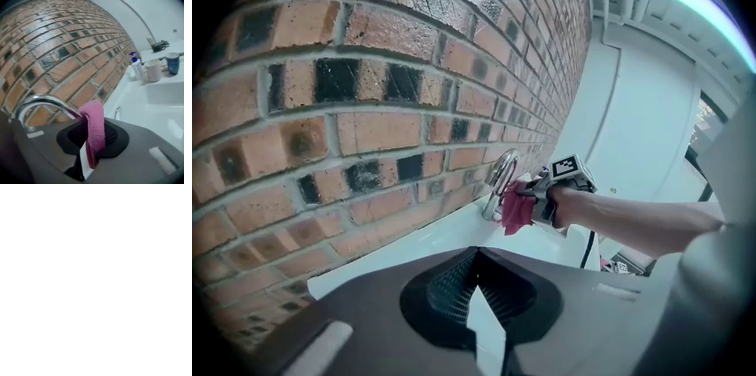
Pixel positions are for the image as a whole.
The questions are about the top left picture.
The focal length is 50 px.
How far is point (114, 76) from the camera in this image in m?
0.293

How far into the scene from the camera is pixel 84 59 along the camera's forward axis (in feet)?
0.675

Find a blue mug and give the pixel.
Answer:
(171,61)

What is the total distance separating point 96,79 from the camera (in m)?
0.235

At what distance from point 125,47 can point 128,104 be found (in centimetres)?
59.4

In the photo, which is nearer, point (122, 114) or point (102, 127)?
point (102, 127)

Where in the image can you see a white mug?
[152,70]

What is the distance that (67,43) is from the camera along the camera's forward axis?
0.555 feet

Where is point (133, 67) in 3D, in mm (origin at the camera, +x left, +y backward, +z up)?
(-232, -241, 138)

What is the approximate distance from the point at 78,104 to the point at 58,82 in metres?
0.104

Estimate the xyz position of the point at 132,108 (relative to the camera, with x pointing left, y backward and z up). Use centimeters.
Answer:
(-17.2, -19.1, -7.1)

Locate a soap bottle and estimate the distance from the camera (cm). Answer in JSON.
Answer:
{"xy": [136, 66], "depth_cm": 22.9}

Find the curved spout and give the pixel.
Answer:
[44, 102]

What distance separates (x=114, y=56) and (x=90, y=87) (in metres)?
0.283

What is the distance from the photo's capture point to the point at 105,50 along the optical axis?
0.870 feet

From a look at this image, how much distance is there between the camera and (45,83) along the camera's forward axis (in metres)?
0.144

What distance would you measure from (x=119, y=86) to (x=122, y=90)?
2.5 centimetres

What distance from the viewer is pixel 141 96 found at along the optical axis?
199 mm

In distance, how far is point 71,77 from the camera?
18.4 cm

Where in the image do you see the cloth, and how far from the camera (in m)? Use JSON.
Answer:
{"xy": [95, 125], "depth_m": 0.087}

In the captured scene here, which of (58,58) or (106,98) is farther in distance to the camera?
(106,98)

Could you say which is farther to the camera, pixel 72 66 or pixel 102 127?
pixel 72 66
